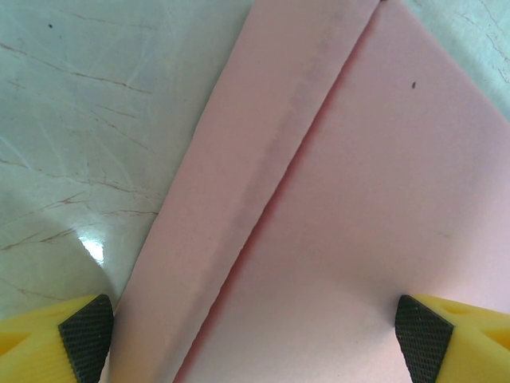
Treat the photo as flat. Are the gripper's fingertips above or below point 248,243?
Below.
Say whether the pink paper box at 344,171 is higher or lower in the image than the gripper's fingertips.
Higher.
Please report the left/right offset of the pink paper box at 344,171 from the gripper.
2.1 cm right.
